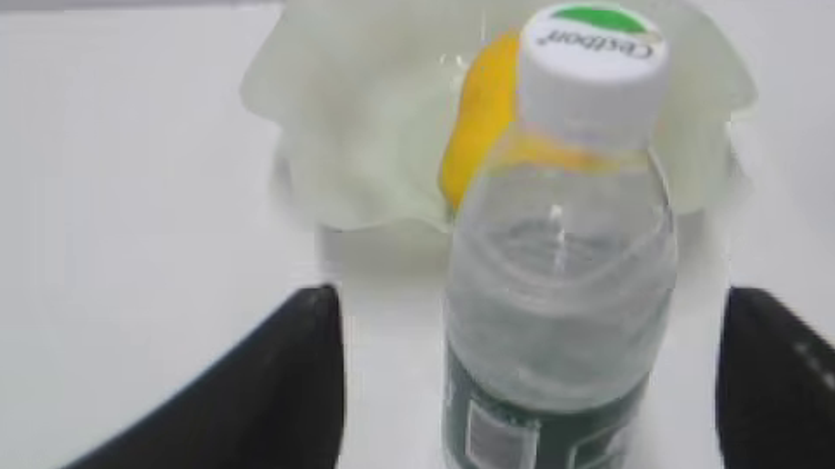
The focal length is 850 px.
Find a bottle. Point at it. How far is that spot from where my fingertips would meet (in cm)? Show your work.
Where the fingertips would meet: pixel (528, 371), depth ≈ 12.0 cm
Bottle: pixel (565, 257), depth ≈ 19.5 cm
Ahead = object depth − fingertip depth = 19.5 − 12.0 = 7.5 cm
Right of the fingertips ≈ 1.0 cm
Down from the fingertips ≈ -0.4 cm
Total distance = √(ahead² + right² + down²) = √(7.5² + 1.0² + (-0.4)²) = 7.6 cm
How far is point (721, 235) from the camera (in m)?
0.36
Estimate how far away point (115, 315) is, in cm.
32.2
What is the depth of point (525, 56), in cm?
17.7
